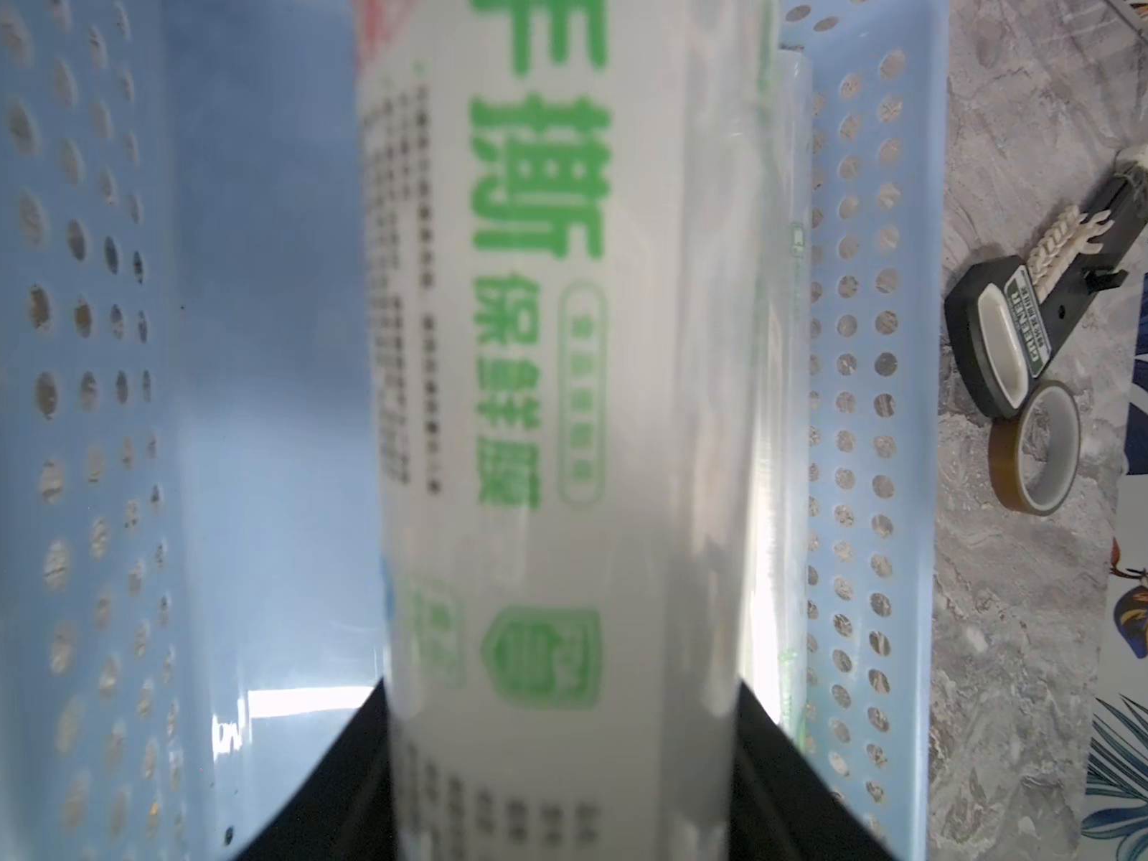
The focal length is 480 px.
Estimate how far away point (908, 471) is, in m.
0.192
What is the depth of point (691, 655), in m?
0.066
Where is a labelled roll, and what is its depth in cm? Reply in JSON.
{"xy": [1037, 497], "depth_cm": 33.9}
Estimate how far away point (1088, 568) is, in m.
0.400
